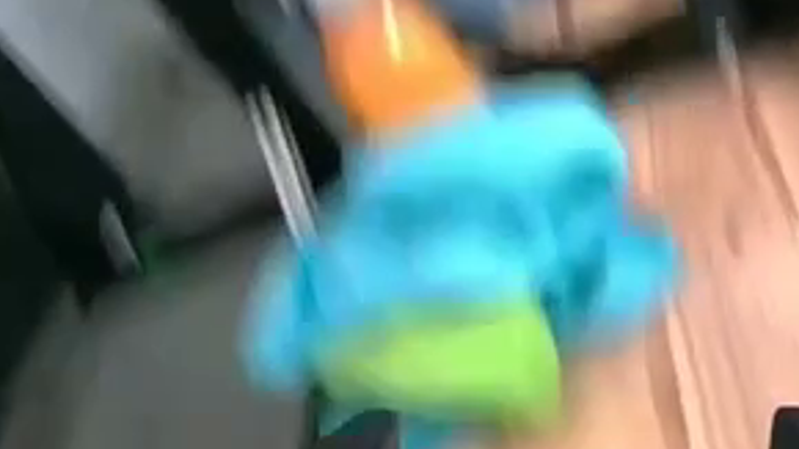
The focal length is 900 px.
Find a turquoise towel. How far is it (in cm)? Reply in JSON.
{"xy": [480, 218], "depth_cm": 49.8}
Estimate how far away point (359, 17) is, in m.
0.492
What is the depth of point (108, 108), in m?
3.416
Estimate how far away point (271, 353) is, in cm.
56.4
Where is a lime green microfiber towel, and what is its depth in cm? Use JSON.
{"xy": [455, 362], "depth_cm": 48.4}
